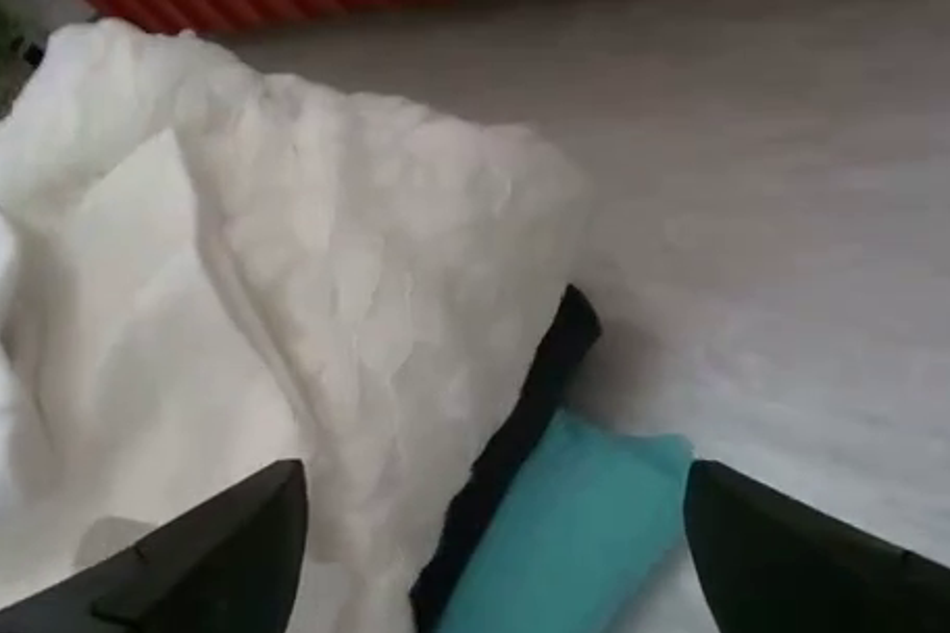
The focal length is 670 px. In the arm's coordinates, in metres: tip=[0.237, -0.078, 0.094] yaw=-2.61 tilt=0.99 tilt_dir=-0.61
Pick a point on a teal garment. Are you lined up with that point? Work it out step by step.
Teal garment: at (588, 521)
Spot straight below the gripper: (635, 578)
Offset right in the image ≈ -0.009 m
Offset up in the image ≈ 0.014 m
Image right, in the arm's axes = (cos(yaw), sin(yaw)) = (cos(-2.61), sin(-2.61)) = (-0.862, -0.507)
Image up, in the arm's axes = (-sin(yaw), cos(yaw)) = (0.507, -0.862)
Move = offset right * image right + offset up * image up = -0.009 * (-0.862, -0.507) + 0.014 * (0.507, -0.862) = (0.015, -0.008) m
Goal = tip + move = (0.237, -0.078) + (0.015, -0.008) = (0.252, -0.086) m
Length of the move = sqrt(0.015^2 + (-0.008)^2) = 0.017 m
Lined up (within 0.02 m)? 0.017 < 0.02, so yes
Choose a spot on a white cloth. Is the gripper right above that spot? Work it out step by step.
White cloth: at (236, 273)
Spot straight below the gripper: (635, 578)
Offset right in the image ≈ -0.055 m
Offset up in the image ≈ 0.057 m
Image right, in the arm's axes = (cos(yaw), sin(yaw)) = (cos(-2.61), sin(-2.61)) = (-0.862, -0.507)
Image up, in the arm's axes = (-sin(yaw), cos(yaw)) = (0.507, -0.862)
Move = offset right * image right + offset up * image up = -0.055 * (-0.862, -0.507) + 0.057 * (0.507, -0.862) = (0.076, -0.021) m
Goal = tip + move = (0.237, -0.078) + (0.076, -0.021) = (0.313, -0.099) m
Length of the move = sqrt(0.076^2 + (-0.021)^2) = 0.079 m
Lined up (within 0.02 m)? 0.079 >= 0.02, so no
